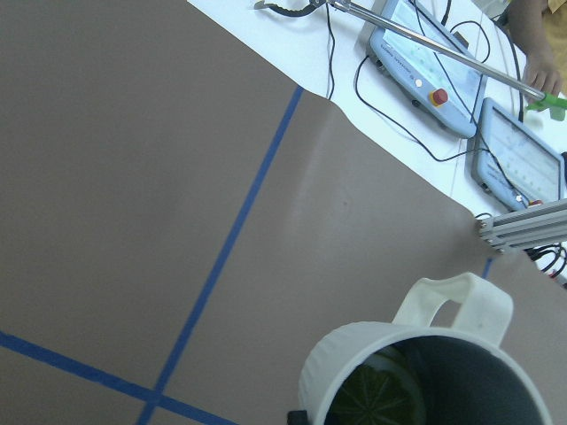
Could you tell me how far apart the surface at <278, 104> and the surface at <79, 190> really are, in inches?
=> 10.1
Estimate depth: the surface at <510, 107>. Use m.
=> 1.007
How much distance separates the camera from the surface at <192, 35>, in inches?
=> 18.8
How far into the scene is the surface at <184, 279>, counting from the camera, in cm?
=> 40.4
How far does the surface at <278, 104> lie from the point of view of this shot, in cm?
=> 51.7
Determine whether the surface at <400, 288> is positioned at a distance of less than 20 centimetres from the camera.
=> No.
